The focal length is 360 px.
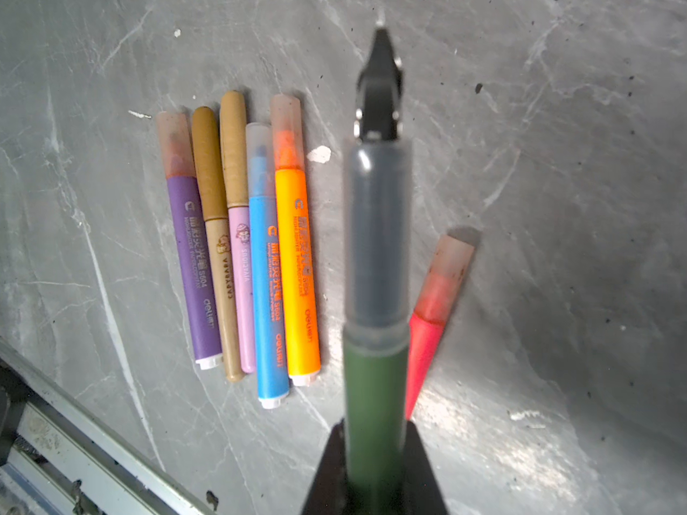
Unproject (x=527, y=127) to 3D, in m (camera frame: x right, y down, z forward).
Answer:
(0.081, -0.053, 0.151)

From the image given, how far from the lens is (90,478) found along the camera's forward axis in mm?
243

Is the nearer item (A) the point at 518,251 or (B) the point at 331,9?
(A) the point at 518,251

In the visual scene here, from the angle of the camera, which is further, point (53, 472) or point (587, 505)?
point (53, 472)

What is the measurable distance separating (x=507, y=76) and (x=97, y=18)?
0.853 feet

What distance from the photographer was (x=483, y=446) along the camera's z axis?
0.529 feet

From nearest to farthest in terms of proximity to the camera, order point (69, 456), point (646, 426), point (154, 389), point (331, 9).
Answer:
point (646, 426) < point (331, 9) < point (154, 389) < point (69, 456)

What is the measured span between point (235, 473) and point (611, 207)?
221mm

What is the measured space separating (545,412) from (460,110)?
0.424 feet

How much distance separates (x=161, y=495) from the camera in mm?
225

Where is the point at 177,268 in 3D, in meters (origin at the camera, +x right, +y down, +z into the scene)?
(-0.095, 0.005, 0.221)

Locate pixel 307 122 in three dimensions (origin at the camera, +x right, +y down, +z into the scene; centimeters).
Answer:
(-1.7, -6.7, 18.8)

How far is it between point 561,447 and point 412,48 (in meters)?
0.179

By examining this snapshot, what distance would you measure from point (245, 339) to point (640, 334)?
0.175m

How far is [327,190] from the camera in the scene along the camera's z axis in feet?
0.607

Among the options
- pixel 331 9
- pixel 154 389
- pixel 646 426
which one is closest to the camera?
pixel 646 426

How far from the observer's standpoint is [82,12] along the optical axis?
0.806ft

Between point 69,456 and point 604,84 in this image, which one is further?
point 69,456

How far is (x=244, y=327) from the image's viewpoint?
0.192m

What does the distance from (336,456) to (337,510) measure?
0.013 m

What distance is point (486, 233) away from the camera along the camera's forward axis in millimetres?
158

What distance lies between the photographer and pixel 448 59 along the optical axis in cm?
16.2

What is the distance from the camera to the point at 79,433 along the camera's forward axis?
9.81 inches
